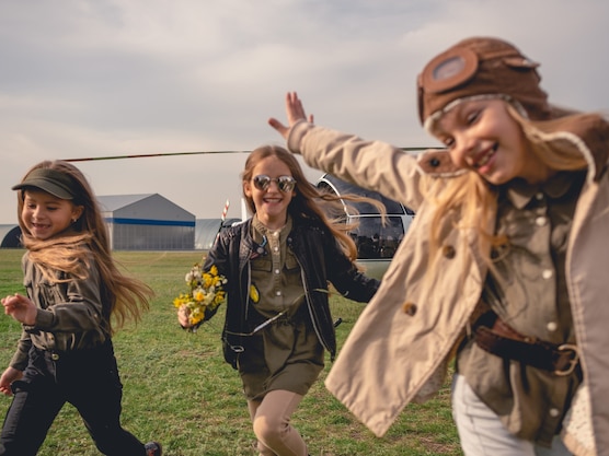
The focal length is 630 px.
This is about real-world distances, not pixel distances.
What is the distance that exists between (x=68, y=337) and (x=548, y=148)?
2.67 meters

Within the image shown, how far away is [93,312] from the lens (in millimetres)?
3381

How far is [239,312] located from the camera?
3.85 meters

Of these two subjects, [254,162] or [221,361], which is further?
[221,361]

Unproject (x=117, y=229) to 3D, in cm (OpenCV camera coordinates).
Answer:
(-1564, 9, 5343)

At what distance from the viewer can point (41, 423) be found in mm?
3363

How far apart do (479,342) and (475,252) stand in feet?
1.03

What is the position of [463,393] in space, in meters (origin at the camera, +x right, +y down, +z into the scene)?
(0.55, 0.58, 2.20)

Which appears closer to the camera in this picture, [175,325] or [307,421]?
[307,421]

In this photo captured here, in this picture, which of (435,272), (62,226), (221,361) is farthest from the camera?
(221,361)

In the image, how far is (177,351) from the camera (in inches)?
312

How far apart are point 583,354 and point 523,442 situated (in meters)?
0.42

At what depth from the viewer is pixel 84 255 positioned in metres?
3.61

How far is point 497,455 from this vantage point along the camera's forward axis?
6.95 ft

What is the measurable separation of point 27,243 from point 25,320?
33.1 inches

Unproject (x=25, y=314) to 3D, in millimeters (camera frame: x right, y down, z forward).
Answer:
(-1330, 413, 3051)

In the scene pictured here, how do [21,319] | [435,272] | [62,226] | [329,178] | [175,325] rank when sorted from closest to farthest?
1. [435,272]
2. [21,319]
3. [62,226]
4. [175,325]
5. [329,178]

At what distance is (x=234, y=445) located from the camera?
15.0 feet

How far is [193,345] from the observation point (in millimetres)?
8358

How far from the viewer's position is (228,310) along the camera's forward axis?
3.90 metres

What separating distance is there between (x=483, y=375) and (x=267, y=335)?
189 cm

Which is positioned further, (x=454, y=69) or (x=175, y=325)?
(x=175, y=325)

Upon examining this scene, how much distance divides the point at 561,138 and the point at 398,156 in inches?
30.6
